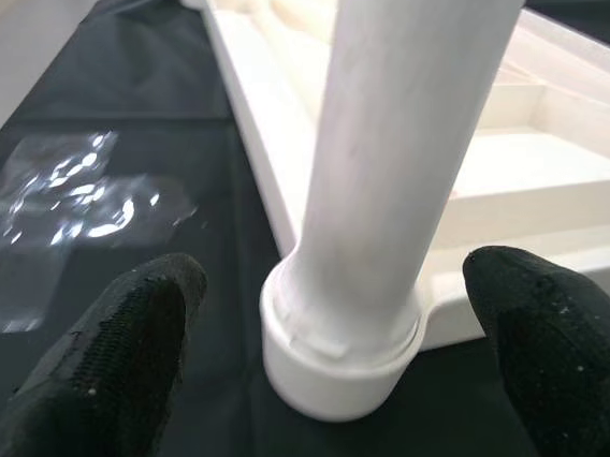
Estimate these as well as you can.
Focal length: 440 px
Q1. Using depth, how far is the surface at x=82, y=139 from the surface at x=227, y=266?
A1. 14.8 cm

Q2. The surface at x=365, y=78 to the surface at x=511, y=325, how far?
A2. 5.5 cm

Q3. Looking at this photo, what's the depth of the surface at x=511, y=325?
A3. 7.9 cm

